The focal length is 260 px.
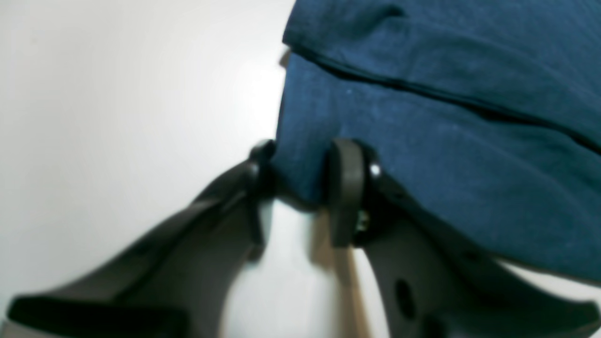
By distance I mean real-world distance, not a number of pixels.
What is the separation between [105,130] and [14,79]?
58mm

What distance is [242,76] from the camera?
0.144 meters

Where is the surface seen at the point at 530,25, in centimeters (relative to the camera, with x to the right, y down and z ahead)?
(14.8, -9.6, 16.5)

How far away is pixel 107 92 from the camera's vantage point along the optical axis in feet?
0.436

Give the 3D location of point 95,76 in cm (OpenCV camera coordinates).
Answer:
(-11.2, -5.1, 13.4)

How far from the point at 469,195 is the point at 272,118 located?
0.366ft

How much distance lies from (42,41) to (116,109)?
2.39 inches

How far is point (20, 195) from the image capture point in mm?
116

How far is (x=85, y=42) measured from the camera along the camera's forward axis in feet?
0.454

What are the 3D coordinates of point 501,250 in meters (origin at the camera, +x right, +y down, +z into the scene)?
(0.096, 0.039, 0.124)

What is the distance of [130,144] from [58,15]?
91 mm

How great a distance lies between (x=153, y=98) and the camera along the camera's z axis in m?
0.135

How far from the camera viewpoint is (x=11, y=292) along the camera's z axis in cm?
10.6

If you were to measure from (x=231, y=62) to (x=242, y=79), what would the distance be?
0.040 feet

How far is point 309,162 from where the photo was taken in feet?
0.376

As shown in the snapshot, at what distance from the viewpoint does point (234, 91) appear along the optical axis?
5.55 inches

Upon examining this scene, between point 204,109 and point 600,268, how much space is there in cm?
21.8

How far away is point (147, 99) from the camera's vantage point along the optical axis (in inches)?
5.29
